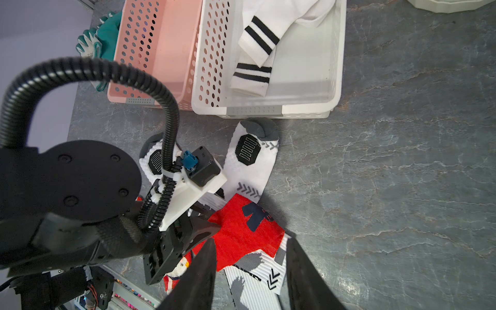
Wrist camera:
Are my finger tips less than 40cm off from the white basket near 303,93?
yes
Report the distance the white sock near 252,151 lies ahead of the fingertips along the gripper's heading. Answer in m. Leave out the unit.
0.210
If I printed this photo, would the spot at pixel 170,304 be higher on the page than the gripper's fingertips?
no
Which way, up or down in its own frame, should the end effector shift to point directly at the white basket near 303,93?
up
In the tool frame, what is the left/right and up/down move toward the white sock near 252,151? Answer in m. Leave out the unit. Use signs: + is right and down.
[0.003, 0.049]
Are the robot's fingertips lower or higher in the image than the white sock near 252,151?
lower
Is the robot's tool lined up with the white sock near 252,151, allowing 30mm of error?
no
